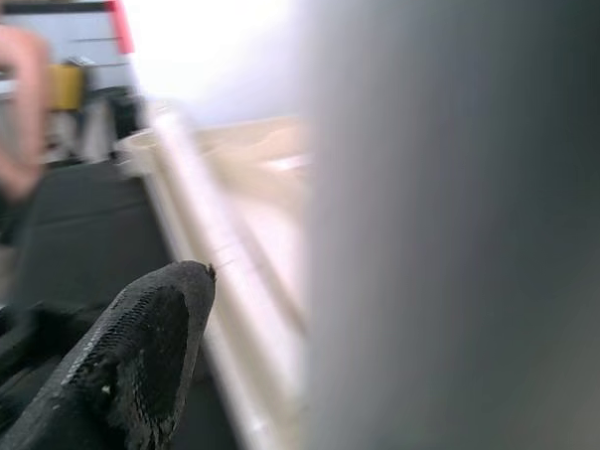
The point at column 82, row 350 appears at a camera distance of 6.4 centimeters.
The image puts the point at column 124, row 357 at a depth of 6.4 centimeters.
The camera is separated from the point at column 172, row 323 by 7.7 centimeters.
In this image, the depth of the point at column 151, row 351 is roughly 7.0 centimeters.
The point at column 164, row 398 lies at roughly 7.2 centimeters from the camera.
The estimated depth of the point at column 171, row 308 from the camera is 7.8 centimeters.
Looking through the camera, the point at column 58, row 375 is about 6.1 centimeters away.
